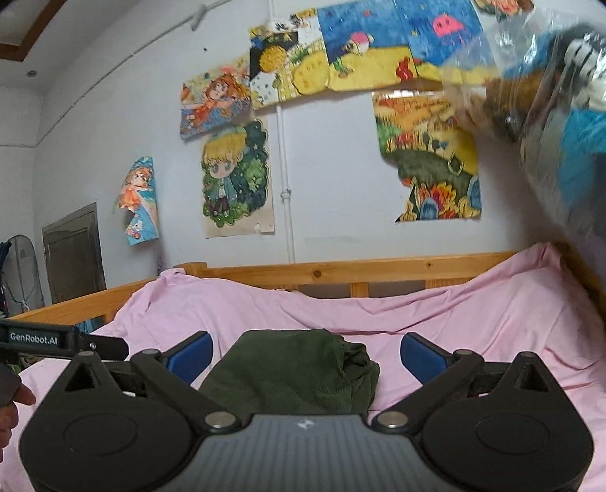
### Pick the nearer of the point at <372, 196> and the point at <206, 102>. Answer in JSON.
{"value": "point at <372, 196>"}

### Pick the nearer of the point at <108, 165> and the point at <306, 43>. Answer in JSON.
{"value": "point at <306, 43>"}

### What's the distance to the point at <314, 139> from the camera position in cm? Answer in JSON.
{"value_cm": 80.2}

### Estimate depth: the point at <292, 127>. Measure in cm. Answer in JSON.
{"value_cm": 82.0}

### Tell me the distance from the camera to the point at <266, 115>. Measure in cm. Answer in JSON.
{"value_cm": 83.9}

